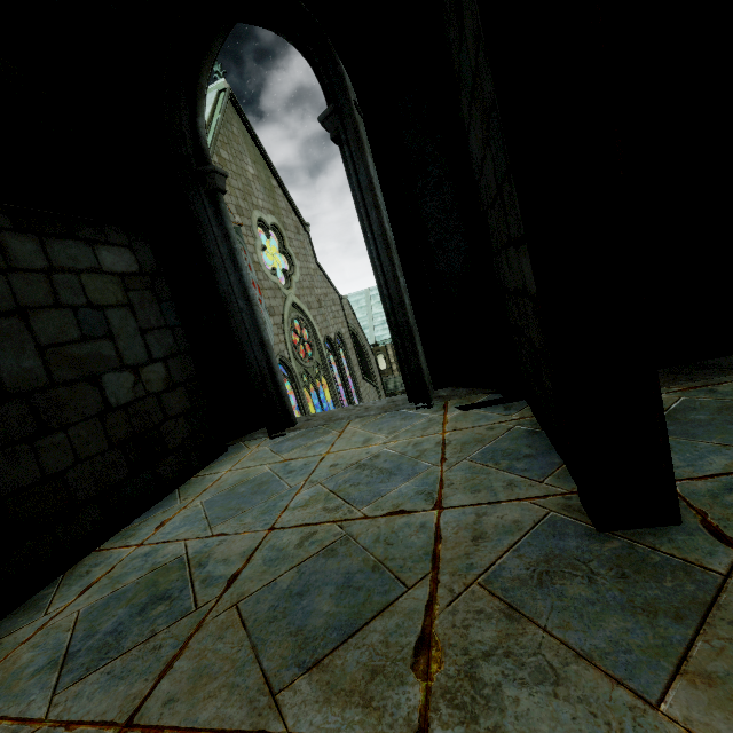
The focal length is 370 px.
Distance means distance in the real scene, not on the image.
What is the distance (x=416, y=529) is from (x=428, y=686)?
2.87ft

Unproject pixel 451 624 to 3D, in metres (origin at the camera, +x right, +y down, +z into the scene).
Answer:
(0.34, 1.04, 1.47)

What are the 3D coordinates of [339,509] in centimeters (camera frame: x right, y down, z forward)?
(-19, 101, 259)

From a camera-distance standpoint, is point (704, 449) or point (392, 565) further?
point (704, 449)

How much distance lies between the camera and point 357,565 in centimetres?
197

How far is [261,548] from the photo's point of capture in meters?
2.39

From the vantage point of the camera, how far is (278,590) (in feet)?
6.40

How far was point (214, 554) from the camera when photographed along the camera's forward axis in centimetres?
247

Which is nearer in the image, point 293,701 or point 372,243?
point 293,701

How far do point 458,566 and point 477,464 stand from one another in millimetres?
996

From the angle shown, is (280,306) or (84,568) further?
(280,306)

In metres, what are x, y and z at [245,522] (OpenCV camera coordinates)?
(-0.92, 1.19, 2.78)

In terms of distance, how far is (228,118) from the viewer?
17.6 m

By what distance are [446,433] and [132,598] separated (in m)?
2.57

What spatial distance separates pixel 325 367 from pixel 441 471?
64.4ft

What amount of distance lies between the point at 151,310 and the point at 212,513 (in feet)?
8.06

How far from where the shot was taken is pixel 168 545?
9.10 feet

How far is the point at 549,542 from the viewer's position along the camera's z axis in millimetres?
1747

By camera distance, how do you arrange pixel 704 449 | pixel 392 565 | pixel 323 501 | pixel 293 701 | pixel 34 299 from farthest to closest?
pixel 34 299, pixel 323 501, pixel 704 449, pixel 392 565, pixel 293 701

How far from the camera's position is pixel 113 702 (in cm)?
156

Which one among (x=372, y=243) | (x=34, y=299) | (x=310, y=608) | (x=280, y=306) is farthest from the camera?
(x=280, y=306)

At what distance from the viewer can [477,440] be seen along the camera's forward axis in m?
3.04

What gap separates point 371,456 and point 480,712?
2.22 meters
